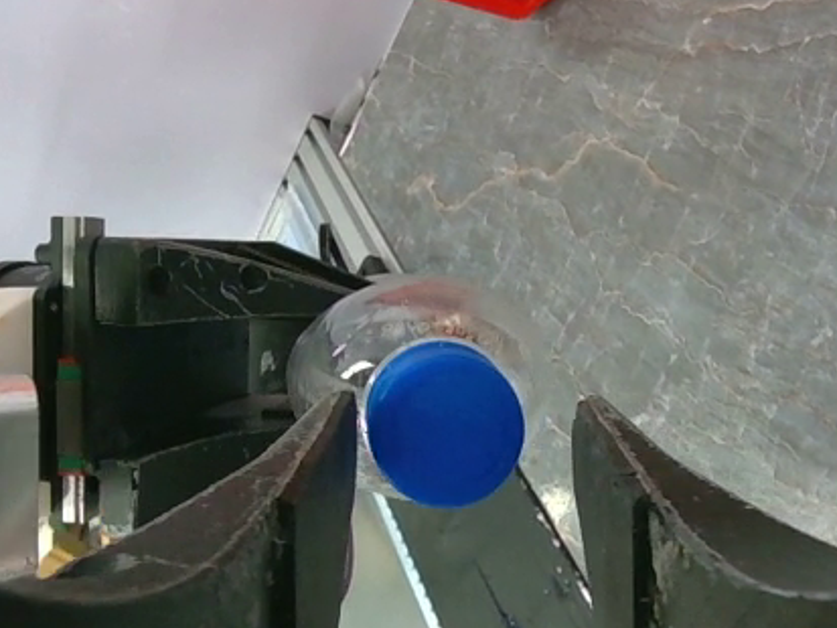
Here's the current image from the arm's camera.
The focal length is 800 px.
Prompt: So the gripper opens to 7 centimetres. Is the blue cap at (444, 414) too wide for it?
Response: No.

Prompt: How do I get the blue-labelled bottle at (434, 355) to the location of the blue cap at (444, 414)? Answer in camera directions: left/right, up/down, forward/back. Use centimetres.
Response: Right by 0.2 centimetres, down by 1.1 centimetres, forward by 0.0 centimetres.

